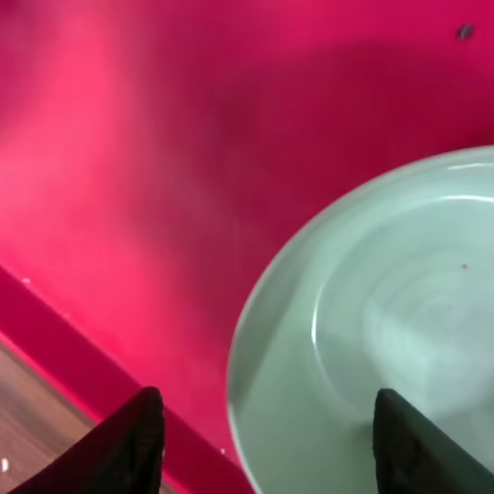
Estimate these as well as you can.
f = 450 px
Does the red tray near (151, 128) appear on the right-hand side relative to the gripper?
no
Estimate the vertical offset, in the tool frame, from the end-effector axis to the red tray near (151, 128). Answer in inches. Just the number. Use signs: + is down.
-1.8
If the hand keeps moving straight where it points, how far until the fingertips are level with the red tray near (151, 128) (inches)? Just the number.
2.9
